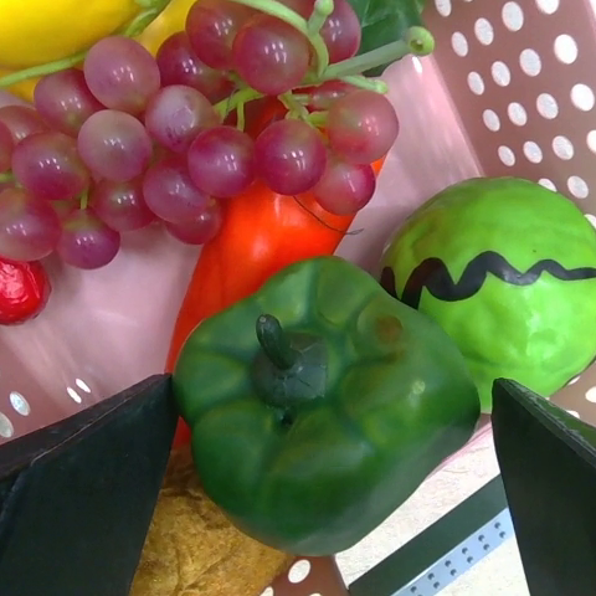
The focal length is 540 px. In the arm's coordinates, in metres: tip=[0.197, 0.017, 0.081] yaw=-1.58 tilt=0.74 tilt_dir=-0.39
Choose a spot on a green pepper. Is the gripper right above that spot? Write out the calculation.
Green pepper: pixel (324, 390)
Spot straight below the gripper: (333, 388)
Error right in the image ~ -0.009 m
Error up in the image ~ 0.008 m
Image right, in the arm's axes = (cos(yaw), sin(yaw)) = (cos(-1.58), sin(-1.58)) = (-0.009, -1.000)
Image up, in the arm's axes = (-sin(yaw), cos(yaw)) = (1.000, -0.009)
Move = error right * image right + error up * image up = -0.009 * (-0.009, -1.000) + 0.008 * (1.000, -0.009) = (0.008, 0.009) m
Target = tip + move = (0.197, 0.017) + (0.008, 0.009) = (0.205, 0.026) m
Distance to move = sqrt(0.008**2 + 0.009**2) = 0.012 m
Lined up (within 0.02 m)? 0.012 < 0.02, so yes
